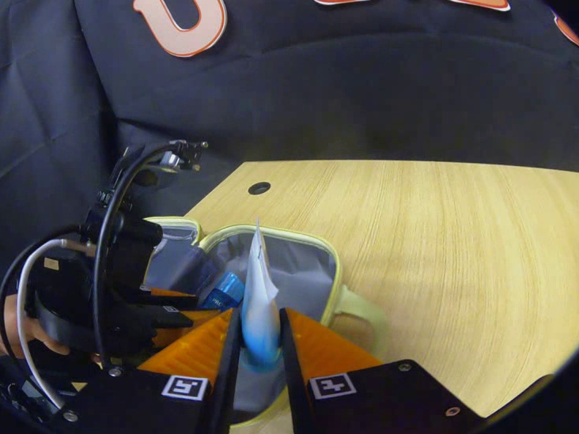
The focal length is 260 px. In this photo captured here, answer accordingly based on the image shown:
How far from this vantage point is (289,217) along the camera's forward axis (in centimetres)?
49.4

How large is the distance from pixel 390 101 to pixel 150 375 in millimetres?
516

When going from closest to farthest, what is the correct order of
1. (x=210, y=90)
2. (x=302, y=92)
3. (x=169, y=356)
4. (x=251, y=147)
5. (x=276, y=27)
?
(x=169, y=356)
(x=276, y=27)
(x=302, y=92)
(x=210, y=90)
(x=251, y=147)

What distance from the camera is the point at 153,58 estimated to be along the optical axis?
47.0 centimetres

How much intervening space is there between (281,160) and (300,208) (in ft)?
0.69

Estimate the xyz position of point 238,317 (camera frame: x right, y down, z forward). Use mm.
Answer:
(-27, 66, 134)

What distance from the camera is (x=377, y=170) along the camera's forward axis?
21.17 inches

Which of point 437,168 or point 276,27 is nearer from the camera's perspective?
point 276,27

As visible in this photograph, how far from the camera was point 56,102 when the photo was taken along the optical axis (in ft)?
1.45

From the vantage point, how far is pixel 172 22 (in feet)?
1.22

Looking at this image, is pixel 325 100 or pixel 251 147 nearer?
pixel 325 100

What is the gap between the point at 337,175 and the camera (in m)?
0.56

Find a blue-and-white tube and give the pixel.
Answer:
(259, 296)

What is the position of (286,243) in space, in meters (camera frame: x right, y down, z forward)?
(-0.003, 0.042, 0.355)

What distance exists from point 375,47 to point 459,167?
0.33m

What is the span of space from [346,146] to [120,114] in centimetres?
71.9

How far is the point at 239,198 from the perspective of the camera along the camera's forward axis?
0.59 meters

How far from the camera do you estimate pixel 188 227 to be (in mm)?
443
